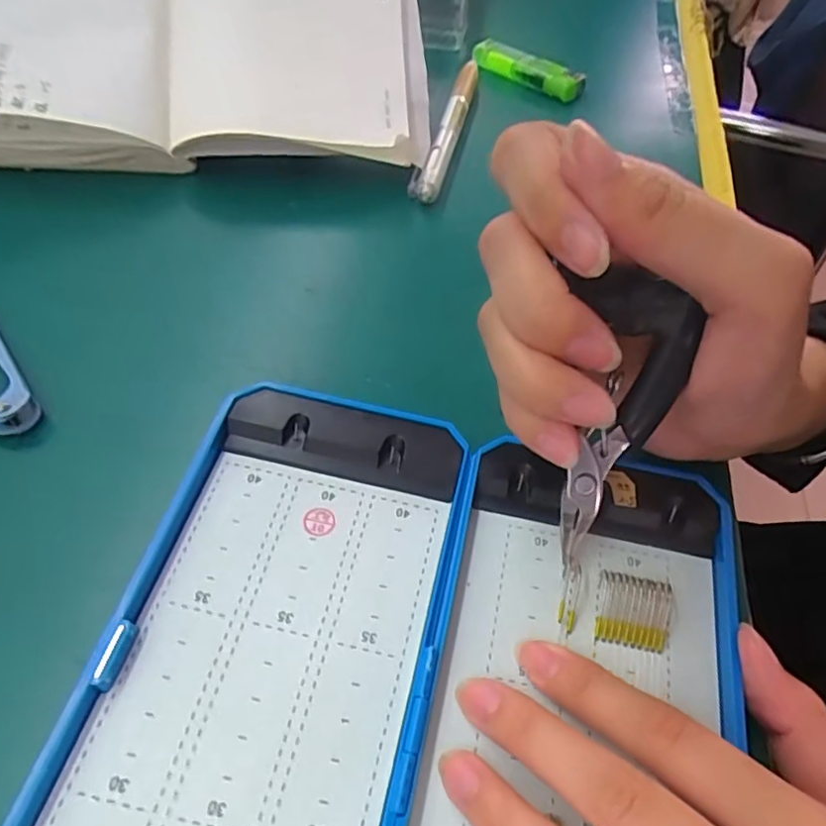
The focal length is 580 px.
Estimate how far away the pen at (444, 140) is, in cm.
31.4
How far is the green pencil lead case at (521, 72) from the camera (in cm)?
34.0
